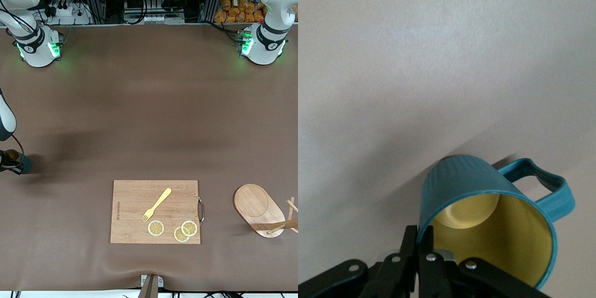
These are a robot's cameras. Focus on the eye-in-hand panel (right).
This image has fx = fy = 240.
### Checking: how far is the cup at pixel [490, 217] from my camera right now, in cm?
Approximately 23.0 centimetres.

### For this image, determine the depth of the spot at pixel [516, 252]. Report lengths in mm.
Approximately 180 millimetres.

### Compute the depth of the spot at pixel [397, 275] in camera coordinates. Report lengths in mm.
Approximately 102 millimetres.

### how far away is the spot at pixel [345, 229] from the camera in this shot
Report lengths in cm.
Approximately 24.7 centimetres.

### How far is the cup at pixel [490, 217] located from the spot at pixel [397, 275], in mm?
Approximately 143 millimetres.

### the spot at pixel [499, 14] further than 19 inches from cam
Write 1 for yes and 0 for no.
0

